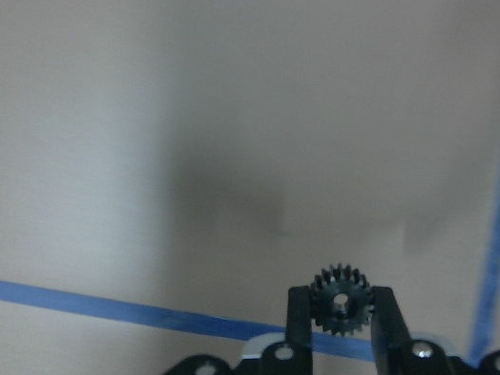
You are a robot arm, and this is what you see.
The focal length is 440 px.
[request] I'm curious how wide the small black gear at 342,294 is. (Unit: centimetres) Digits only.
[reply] 2.0
